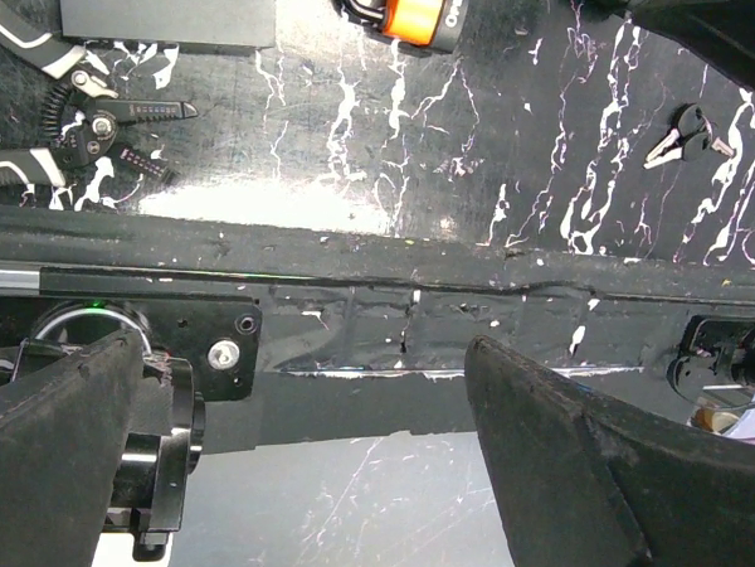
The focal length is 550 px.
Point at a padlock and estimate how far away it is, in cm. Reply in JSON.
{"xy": [420, 17], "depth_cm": 29.7}
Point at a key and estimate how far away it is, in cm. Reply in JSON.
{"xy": [699, 143], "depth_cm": 41.6}
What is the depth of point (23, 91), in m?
0.266
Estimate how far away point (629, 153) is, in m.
0.405
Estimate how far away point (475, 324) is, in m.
0.415
